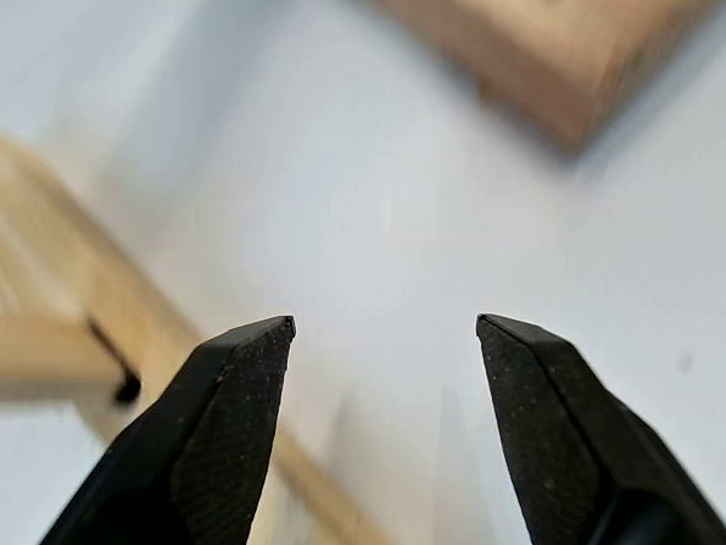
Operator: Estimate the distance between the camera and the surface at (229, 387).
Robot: 2.5 inches.
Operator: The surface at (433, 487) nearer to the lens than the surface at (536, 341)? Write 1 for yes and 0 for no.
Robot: 0
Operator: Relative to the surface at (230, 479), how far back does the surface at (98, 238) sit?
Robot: 3.8 inches.
